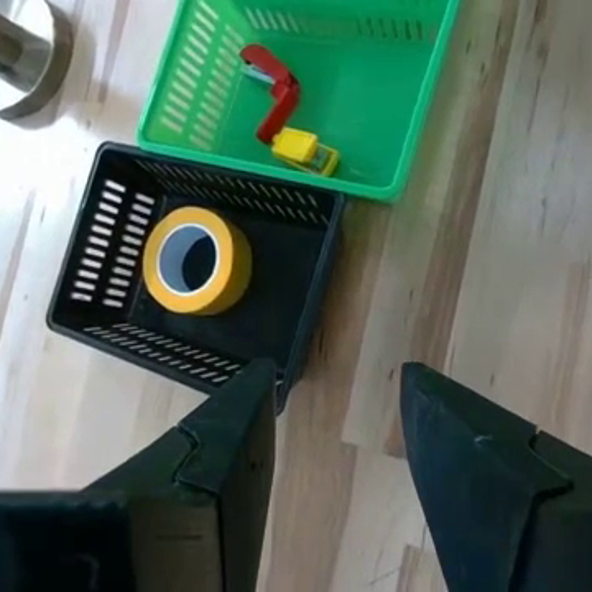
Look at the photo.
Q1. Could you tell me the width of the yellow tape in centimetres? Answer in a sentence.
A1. The width across the yellow tape works out to 6.5 cm.

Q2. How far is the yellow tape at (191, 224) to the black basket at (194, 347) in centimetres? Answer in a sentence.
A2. The yellow tape at (191, 224) and the black basket at (194, 347) are 7.4 cm apart.

